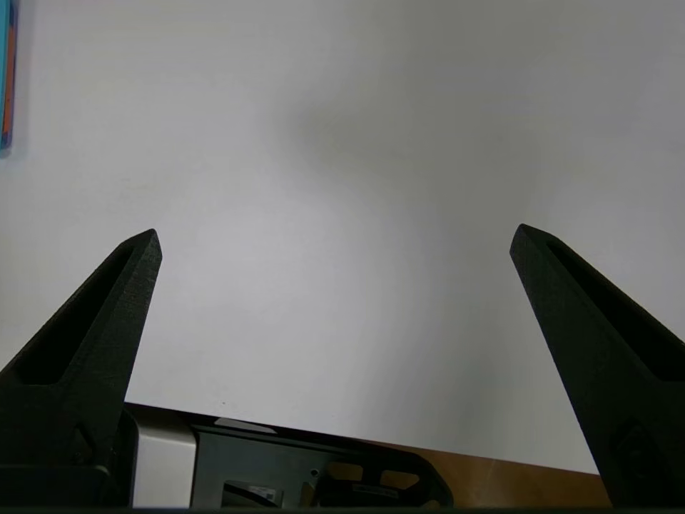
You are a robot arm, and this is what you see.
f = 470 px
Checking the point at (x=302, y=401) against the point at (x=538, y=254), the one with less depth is the point at (x=538, y=254).
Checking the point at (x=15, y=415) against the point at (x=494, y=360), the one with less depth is the point at (x=15, y=415).
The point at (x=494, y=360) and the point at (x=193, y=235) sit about 213mm from each other.
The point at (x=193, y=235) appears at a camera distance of 287mm.
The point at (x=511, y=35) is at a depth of 275mm.
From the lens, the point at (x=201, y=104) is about 271mm away.
